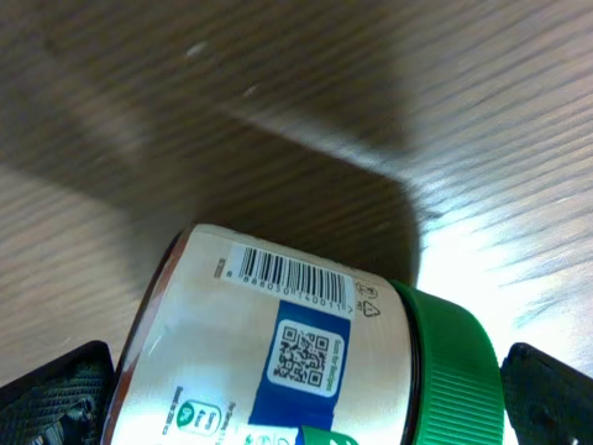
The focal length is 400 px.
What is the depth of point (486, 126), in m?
0.117
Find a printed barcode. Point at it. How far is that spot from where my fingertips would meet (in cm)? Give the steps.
Where the fingertips would meet: at (300, 364), depth ≈ 9.5 cm
Printed barcode: at (318, 288), depth ≈ 9.1 cm
Forward = object depth − fingertip depth = 9.1 − 9.5 = -0.4 cm
Right of the fingertips ≈ 0.4 cm
Down from the fingertips ≈ -1.9 cm
Total distance = √(forward² + right² + down²) = √((-0.4)² + 0.4² + (-1.9)²) = 2.0 cm
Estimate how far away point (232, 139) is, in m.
0.116
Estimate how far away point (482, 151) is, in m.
0.120
